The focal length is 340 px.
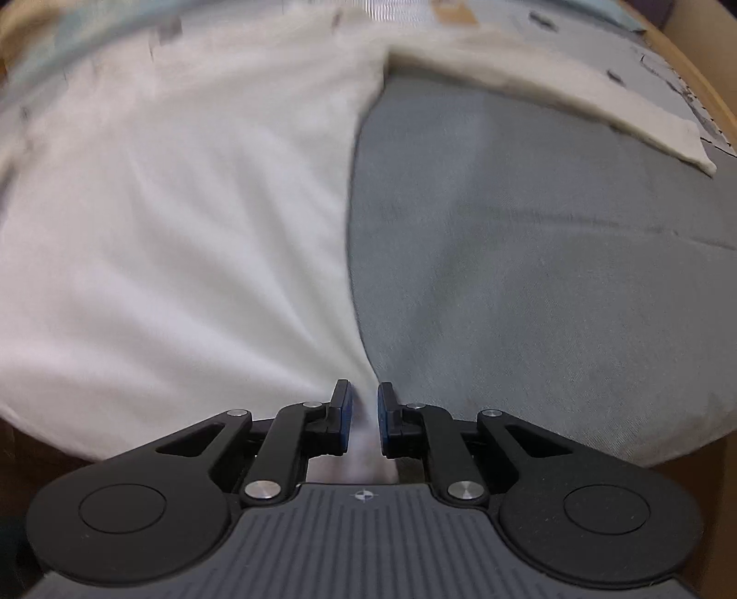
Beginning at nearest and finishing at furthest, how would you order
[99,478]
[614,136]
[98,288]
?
[99,478] → [98,288] → [614,136]

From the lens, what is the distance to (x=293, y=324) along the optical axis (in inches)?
7.44

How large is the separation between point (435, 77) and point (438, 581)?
357mm

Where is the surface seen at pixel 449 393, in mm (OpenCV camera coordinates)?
(45, 44, 176)

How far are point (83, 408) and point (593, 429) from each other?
1.062ft

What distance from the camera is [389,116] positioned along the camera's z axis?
250 millimetres

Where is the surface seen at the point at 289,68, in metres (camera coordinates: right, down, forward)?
(-0.076, -0.244, 0.280)

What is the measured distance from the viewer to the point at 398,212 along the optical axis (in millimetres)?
216

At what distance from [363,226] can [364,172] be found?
0.153 ft

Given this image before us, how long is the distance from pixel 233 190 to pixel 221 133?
0.074 m

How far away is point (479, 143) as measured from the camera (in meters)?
0.240

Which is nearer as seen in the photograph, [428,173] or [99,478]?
[99,478]

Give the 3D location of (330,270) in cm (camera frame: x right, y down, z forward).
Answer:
(-2.1, -2.4, 20.1)

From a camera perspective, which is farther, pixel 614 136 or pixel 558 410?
pixel 614 136

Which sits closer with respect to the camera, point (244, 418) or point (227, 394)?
point (244, 418)

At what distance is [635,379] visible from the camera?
0.175m

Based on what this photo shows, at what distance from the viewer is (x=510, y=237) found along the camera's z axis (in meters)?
0.210

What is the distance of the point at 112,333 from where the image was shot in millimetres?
182

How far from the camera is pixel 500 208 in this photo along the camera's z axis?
21.8 cm

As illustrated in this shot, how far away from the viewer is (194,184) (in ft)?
0.738

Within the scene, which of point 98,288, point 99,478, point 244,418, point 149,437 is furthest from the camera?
point 98,288

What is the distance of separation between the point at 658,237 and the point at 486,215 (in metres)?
0.172

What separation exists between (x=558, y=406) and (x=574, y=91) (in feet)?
1.137
